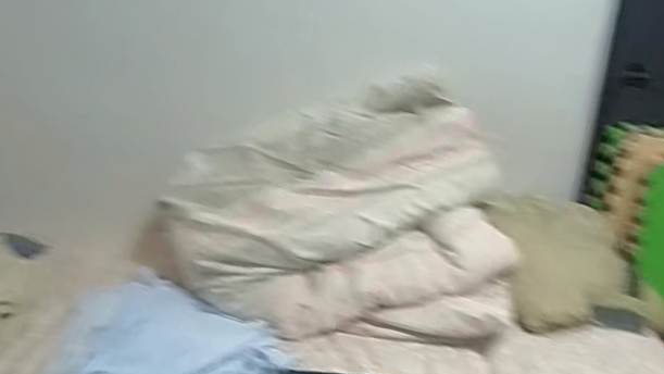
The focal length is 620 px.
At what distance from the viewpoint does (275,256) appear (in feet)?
4.56

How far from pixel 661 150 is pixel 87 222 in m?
1.51

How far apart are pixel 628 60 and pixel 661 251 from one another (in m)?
0.53

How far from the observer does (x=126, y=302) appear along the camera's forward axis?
4.558 ft

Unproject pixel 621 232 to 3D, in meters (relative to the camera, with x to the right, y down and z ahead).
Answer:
(0.781, 0.122, 1.633)

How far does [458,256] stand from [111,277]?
2.939 ft

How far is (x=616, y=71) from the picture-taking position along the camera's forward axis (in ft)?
5.40

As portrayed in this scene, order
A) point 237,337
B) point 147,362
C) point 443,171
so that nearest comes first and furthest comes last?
1. point 147,362
2. point 237,337
3. point 443,171

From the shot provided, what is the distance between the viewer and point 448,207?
1.47 metres

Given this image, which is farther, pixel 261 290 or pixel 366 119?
pixel 366 119

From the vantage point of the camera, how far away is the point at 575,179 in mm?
1770

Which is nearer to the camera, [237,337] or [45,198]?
[237,337]

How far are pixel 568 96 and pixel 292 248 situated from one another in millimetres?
950

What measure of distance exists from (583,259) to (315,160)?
68.2 centimetres

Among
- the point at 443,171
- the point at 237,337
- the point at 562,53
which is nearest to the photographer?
the point at 237,337

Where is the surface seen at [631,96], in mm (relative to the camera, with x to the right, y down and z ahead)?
(821, -248, 1671)

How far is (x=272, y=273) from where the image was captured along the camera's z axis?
140.6cm

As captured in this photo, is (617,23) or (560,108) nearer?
(617,23)

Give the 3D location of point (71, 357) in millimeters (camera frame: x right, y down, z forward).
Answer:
(-510, 334, 1219)

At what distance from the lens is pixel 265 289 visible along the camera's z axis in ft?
4.56

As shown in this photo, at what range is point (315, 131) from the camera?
1.57 metres

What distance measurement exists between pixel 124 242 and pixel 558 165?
4.079 ft

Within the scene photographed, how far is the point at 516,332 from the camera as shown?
137.2cm
